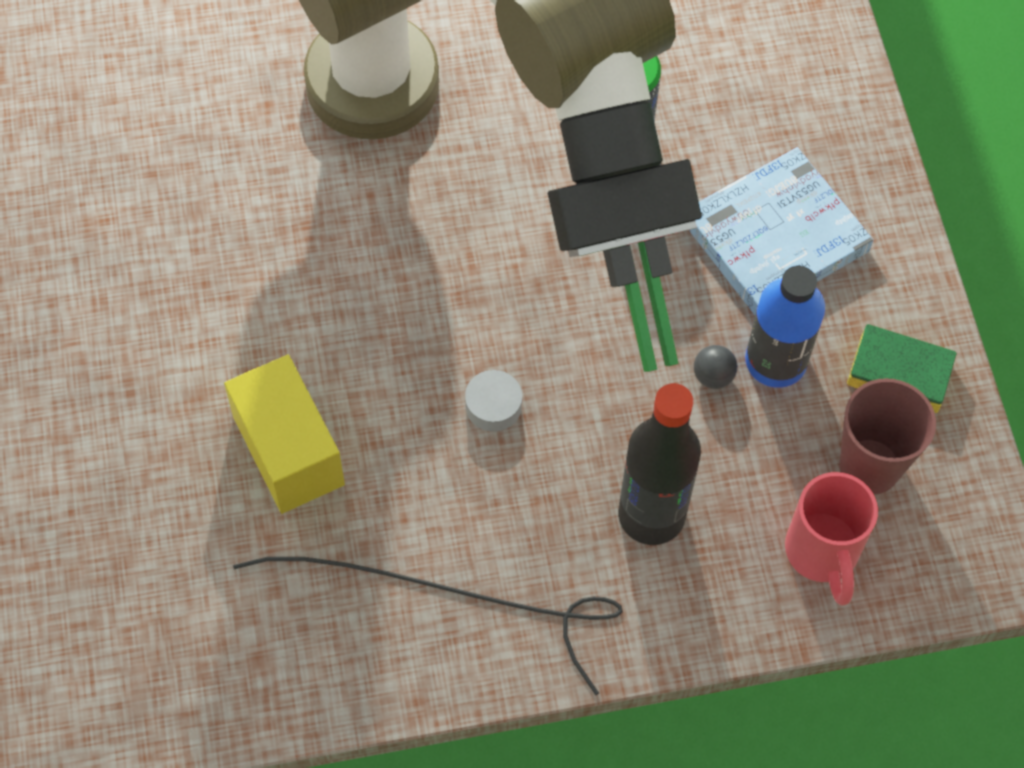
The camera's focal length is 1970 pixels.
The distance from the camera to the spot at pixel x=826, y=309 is 6.0ft.
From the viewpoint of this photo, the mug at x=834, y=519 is 5.7ft away.
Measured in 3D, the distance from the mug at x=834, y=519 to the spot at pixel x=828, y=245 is 0.9ft.
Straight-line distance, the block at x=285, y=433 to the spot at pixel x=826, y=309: 1.7ft.
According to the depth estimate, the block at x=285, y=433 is 5.5ft from the camera.
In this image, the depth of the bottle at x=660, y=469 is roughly 5.2ft.
